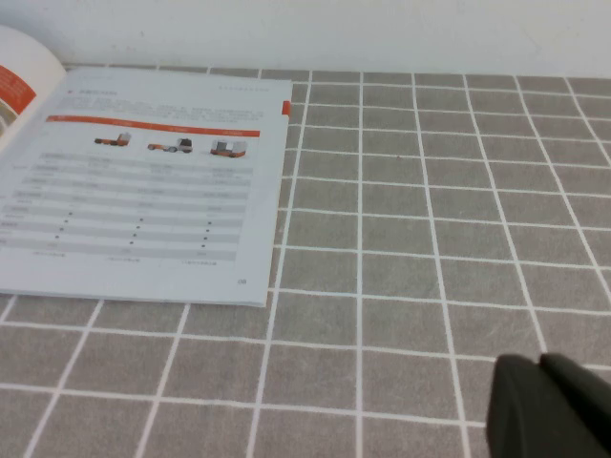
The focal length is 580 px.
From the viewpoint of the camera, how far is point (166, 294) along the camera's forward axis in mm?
338

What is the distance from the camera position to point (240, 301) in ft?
1.102

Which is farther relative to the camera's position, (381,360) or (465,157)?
(465,157)

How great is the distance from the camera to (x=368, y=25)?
1.791 ft

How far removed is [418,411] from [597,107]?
0.392 m

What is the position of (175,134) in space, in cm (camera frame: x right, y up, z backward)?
(-10.5, 8.7, -47.2)

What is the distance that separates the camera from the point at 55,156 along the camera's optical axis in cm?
43.9

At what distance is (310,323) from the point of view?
32.9cm

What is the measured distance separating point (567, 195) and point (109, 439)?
1.165ft

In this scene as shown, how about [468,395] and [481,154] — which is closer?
[468,395]

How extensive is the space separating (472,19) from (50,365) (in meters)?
0.462

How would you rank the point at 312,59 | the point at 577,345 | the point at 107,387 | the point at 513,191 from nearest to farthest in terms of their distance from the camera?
the point at 107,387 → the point at 577,345 → the point at 513,191 → the point at 312,59

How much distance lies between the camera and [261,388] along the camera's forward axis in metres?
0.295

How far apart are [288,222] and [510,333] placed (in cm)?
15.7

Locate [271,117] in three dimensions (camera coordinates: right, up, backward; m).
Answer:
(-0.028, 0.107, -0.500)

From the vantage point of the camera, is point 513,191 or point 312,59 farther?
point 312,59

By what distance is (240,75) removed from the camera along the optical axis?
559 mm

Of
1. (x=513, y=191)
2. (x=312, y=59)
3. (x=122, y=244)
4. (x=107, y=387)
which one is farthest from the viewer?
(x=312, y=59)

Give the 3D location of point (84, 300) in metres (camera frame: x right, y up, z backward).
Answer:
(-0.126, -0.034, -0.334)

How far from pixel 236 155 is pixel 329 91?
13.9 cm

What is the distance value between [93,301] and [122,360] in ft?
0.158

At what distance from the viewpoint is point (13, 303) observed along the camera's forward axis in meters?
0.329

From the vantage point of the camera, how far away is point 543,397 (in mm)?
95
